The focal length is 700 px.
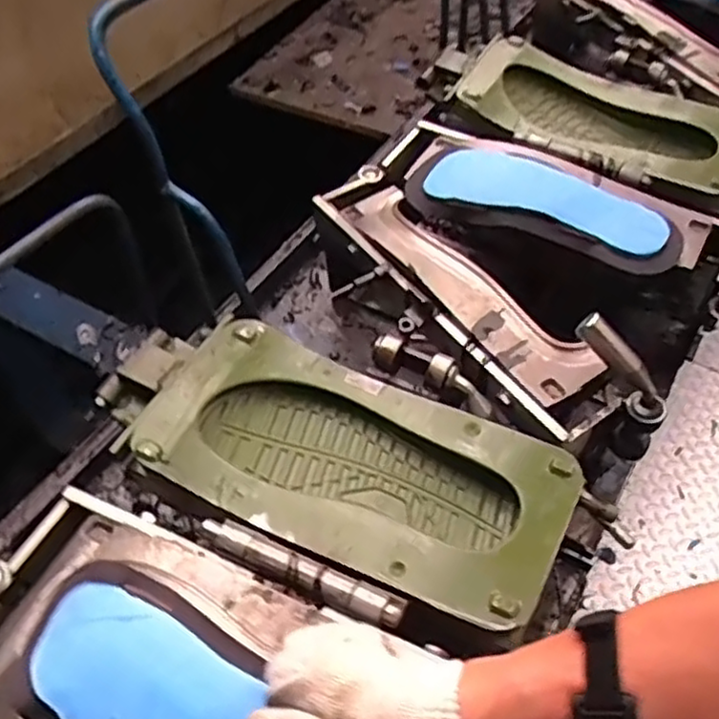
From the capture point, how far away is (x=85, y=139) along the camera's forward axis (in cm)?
131.0

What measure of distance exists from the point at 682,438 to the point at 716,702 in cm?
141.6

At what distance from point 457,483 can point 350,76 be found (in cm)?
118.5

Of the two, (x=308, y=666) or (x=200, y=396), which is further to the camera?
(x=200, y=396)

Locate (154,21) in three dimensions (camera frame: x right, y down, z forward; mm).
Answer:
(-330, -545, 1263)

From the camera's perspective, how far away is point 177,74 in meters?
1.351

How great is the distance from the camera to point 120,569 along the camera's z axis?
19.74 inches

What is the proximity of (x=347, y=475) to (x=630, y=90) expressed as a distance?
0.663 meters

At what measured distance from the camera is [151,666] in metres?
0.445

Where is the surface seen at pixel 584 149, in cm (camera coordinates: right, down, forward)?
(26.2, -24.0, 82.3)

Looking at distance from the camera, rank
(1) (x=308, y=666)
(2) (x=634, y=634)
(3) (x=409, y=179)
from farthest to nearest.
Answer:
(3) (x=409, y=179)
(1) (x=308, y=666)
(2) (x=634, y=634)

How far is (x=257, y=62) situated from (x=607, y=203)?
1.044 metres

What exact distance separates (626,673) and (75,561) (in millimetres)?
397

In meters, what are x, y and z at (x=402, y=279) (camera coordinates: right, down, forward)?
(0.044, -0.078, 0.715)

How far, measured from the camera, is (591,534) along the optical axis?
68.3 centimetres

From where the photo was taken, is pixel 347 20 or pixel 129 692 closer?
pixel 129 692

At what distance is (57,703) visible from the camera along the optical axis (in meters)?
0.433

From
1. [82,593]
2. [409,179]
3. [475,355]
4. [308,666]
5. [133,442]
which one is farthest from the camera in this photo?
[409,179]

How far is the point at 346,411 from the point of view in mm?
624

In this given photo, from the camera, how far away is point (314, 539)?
21.07 inches

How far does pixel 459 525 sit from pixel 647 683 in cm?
23.5

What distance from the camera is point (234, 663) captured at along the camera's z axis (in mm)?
443

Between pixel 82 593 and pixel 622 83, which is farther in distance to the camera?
pixel 622 83
